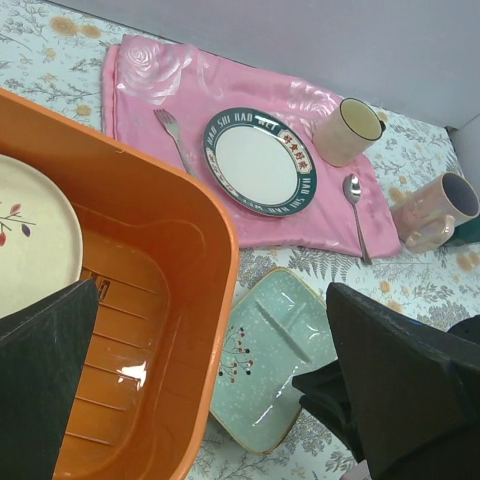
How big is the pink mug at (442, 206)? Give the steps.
Physical size ≈ 13.7 cm
Opposite edges: (400, 236), (471, 187)
Size in the image = √((471 − 400)² + (236 − 187)²) = 86 px
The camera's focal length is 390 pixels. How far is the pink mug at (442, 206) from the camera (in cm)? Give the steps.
Distance from the camera = focal length × physical size / size in the image = 390 × 13.7 / 86 = 62.1 cm
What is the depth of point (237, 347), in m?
0.459
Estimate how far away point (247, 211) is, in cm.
57.6
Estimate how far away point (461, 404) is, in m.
0.069
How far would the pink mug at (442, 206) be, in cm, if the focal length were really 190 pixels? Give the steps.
Distance from the camera = focal length × physical size / size in the image = 190 × 13.7 / 86 = 30.3 cm
